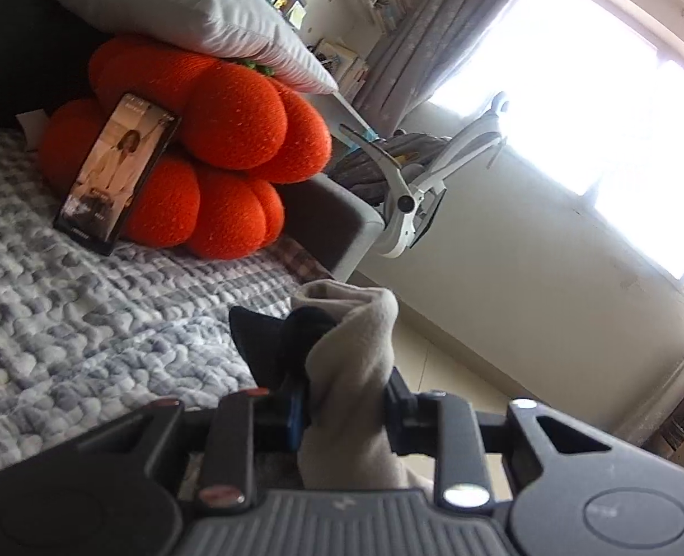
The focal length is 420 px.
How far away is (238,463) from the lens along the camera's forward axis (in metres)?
0.071

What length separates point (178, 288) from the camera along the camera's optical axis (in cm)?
41.2

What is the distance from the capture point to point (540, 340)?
212.1 cm

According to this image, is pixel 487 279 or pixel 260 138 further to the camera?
pixel 487 279

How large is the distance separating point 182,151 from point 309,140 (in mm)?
161

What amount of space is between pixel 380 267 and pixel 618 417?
173.2 centimetres

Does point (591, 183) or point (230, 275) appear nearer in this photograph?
point (230, 275)

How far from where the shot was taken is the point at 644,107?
5.941ft

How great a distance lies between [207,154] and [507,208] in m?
1.952

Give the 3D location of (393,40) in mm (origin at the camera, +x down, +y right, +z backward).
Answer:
(-1256, 271, -1956)

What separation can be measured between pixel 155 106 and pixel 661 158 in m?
2.552

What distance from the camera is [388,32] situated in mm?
1957

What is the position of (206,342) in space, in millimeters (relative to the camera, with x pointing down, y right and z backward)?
(56, -118, -351)

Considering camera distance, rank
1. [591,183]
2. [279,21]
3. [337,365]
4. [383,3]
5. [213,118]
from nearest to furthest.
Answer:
[337,365]
[213,118]
[279,21]
[383,3]
[591,183]

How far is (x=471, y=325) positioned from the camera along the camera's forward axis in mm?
2222

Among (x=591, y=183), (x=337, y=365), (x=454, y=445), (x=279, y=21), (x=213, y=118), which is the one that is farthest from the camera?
(x=591, y=183)

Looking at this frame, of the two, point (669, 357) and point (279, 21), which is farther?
point (669, 357)

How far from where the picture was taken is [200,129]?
0.420 meters

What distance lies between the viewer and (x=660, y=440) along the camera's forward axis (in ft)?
5.740

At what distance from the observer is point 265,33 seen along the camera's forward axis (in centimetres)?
44.6

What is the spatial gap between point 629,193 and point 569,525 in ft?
8.201

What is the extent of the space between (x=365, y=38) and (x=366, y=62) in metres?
0.142

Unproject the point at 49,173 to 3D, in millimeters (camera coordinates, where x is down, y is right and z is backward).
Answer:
(-122, -342, -392)
